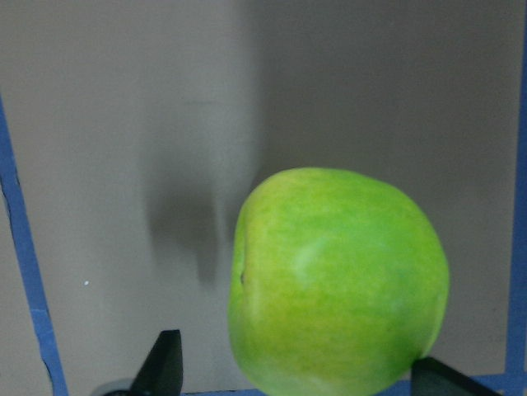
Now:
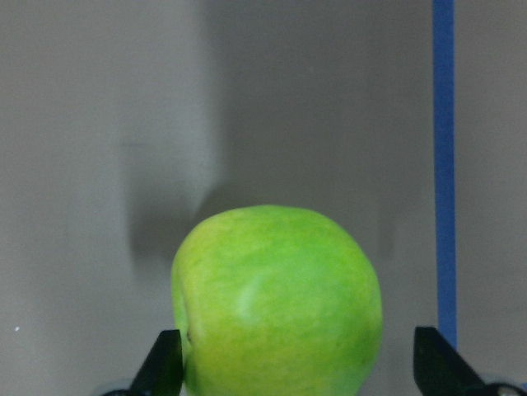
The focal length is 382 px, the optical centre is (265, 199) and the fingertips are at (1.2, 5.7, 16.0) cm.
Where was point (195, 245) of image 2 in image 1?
[266, 194]
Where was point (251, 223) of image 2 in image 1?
[327, 185]
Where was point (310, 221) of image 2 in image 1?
[388, 197]
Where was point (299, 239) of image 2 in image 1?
[373, 213]
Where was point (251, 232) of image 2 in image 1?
[325, 194]
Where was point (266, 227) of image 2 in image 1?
[341, 192]
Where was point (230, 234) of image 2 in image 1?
[304, 191]
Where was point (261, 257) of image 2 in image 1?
[329, 222]
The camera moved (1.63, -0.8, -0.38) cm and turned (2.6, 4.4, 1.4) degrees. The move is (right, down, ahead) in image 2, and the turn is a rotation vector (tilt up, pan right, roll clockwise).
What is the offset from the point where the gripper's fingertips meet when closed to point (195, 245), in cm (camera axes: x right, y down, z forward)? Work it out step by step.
Same point in image 1: (266, 194)
Lens distortion: small
Corrected for the turn = (266, 194) rotated by (-2.6, -4.4, -1.4) degrees = (237, 212)
Parallax in x = 237 − 195 = 42 px
Pixels from centre = 237 − 265 = -28 px
Depth = (focal length × move right − pixels from centre × move ahead) ÷ parallax = (382 × 1.63 − (-28) × (-0.38)) ÷ 42 = (622.66 − 10.64) ÷ 42 = 612.02 ÷ 42 = 14.6 cm
Right of the camera = (x − centre x) × depth ÷ focal length = (195 − 265) × 14.6 ÷ 382 = -2.7 cm
Down from the camera = (y − centre y) × depth ÷ focal length = (245 − 199) × 14.6 ÷ 382 = 1.8 cm
Offset = (right, down, depth) − fingertips = (-2.7, 1.8, 14.6) − (1.2, 5.7, 16.0) = (-3.9, -3.9, -1.4) cm
Between the fingers? no
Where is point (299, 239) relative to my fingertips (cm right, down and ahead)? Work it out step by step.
Same point in image 1: (373, 213)
Lens distortion: small
Corrected for the turn = (373, 213) rotated by (-2.6, -4.4, -1.4) degrees = (343, 228)
Parallax in x = 343 − 299 = 44 px
Pixels from centre = 343 − 265 = 78 px
Depth = (focal length × move right − pixels from centre × move ahead) ÷ parallax = (382 × 1.63 − 78 × (-0.38)) ÷ 44 = (622.66 − (-29.64)) ÷ 44 = 652.3 ÷ 44 = 14.8 cm
Right of the camera = (x − centre x) × depth ÷ focal length = (299 − 265) × 14.8 ÷ 382 = 1.3 cm
Down from the camera = (y − centre y) × depth ÷ focal length = (239 − 199) × 14.8 ÷ 382 = 1.5 cm
Offset = (right, down, depth) − fingertips = (1.3, 1.5, 14.8) − (1.2, 5.7, 16.0) = (0.1, -4.2, -1.2) cm
Between the fingers? no
